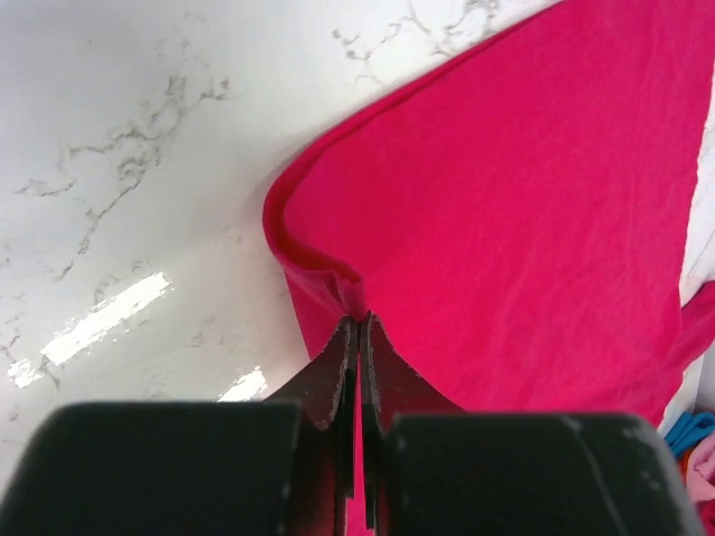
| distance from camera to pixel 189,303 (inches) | 7.1 |
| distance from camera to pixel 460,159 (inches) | 9.5 |
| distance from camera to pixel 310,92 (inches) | 7.1 |
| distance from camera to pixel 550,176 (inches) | 11.5 |
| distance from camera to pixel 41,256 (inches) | 5.7 |
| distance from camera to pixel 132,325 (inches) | 6.7 |
